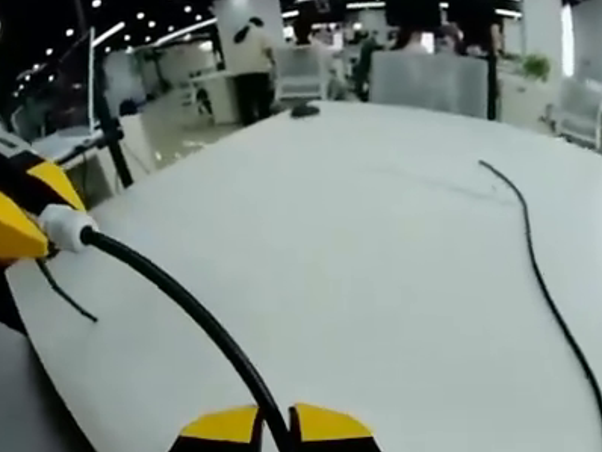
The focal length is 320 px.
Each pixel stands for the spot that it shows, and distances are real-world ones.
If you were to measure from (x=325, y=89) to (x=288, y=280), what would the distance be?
2.836m

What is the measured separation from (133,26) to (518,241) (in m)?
6.391

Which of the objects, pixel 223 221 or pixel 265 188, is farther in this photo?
pixel 265 188

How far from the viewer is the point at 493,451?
0.525 feet

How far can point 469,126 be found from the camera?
33.46 inches

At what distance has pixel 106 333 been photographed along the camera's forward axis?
29.1cm

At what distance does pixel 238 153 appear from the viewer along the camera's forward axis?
755 mm

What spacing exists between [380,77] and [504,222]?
2.963ft

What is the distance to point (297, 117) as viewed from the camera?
1015 millimetres

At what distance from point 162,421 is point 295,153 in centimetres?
60.2

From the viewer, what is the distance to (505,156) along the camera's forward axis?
631mm

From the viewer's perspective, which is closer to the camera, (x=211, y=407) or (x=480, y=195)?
(x=211, y=407)

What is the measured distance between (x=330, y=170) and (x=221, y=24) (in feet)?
18.541

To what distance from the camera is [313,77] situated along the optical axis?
277.3 cm

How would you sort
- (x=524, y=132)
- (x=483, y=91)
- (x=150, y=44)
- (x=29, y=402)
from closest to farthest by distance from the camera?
(x=29, y=402), (x=524, y=132), (x=483, y=91), (x=150, y=44)

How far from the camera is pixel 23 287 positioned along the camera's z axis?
14.55 inches

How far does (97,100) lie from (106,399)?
2.313 feet

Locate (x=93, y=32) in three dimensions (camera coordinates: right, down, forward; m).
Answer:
(-0.408, -0.416, 0.467)

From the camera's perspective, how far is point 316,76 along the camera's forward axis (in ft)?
9.056

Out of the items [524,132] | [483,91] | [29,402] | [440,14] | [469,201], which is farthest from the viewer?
[440,14]

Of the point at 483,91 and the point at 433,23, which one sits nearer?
the point at 483,91

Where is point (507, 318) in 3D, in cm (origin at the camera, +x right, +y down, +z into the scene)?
(21.3, 8.7, 26.6)

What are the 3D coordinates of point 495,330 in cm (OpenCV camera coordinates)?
(19.1, 9.5, 25.7)
